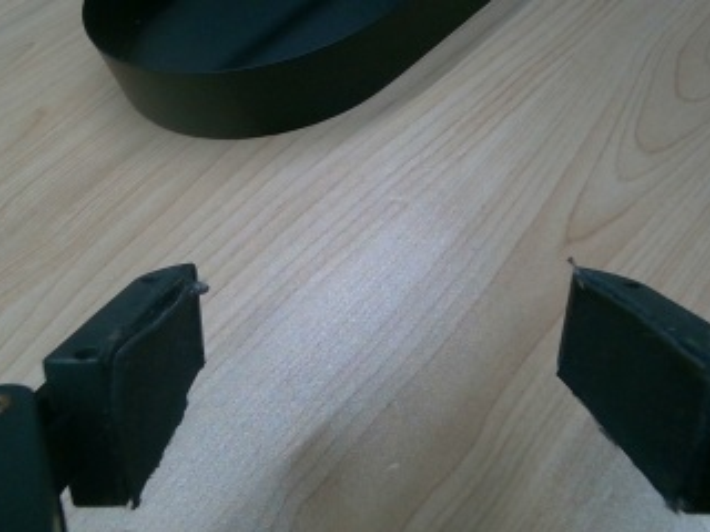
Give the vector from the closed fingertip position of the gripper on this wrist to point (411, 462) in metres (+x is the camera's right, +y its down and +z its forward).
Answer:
(0.008, 0.042, 0.006)

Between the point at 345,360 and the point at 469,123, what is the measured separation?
0.101 metres

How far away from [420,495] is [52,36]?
0.289 meters

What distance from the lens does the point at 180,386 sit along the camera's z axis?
0.086 metres

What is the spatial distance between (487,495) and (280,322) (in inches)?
2.82

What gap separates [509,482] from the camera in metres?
0.114

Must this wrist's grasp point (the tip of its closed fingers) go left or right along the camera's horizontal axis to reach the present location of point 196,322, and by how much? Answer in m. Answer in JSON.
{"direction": "left", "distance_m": 0.036}

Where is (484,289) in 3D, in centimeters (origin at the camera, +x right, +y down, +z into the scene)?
(3.8, 0.7, 14.2)

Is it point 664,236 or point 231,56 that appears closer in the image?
point 664,236

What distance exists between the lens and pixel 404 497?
115mm

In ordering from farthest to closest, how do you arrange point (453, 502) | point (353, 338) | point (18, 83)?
point (18, 83) > point (353, 338) > point (453, 502)

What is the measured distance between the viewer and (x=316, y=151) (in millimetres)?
180

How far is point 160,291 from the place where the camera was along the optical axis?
84mm

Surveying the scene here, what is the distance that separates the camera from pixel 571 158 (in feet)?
0.539

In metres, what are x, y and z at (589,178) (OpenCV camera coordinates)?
(0.076, -0.028, 0.159)

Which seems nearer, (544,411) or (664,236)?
(544,411)

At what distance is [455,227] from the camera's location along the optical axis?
0.155 meters

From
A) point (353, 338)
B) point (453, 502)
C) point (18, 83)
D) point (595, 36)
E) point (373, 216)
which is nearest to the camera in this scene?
point (453, 502)

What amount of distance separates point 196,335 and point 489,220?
0.101 m

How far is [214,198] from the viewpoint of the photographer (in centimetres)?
17.4

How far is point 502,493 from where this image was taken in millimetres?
113

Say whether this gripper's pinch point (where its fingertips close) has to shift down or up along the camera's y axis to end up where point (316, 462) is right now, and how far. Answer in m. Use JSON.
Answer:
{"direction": "down", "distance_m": 0.043}

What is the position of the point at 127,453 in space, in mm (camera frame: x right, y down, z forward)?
(-33, 27, 68)

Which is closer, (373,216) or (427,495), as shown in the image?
(427,495)

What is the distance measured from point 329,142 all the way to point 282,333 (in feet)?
0.260

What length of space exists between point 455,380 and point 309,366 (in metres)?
0.040

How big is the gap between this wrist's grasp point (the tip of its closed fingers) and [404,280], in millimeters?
35
